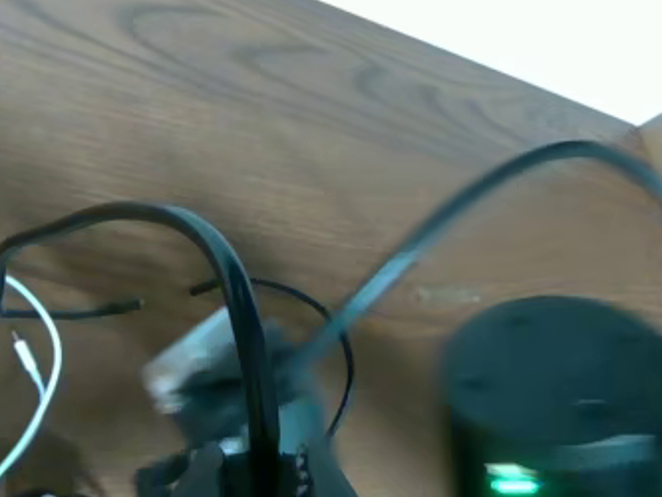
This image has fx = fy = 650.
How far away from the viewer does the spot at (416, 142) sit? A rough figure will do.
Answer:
The depth is 66 centimeters.
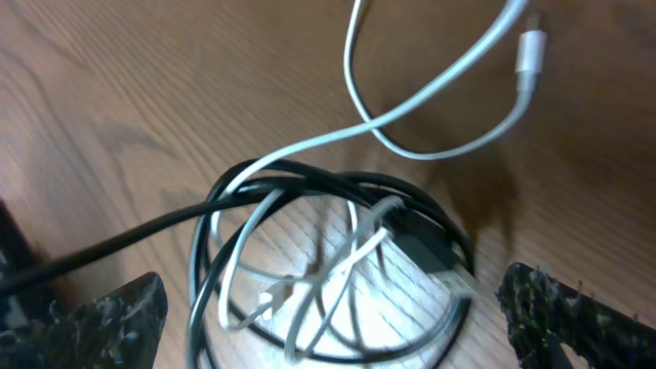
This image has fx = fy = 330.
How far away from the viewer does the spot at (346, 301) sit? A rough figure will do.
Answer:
The depth is 19 centimeters.
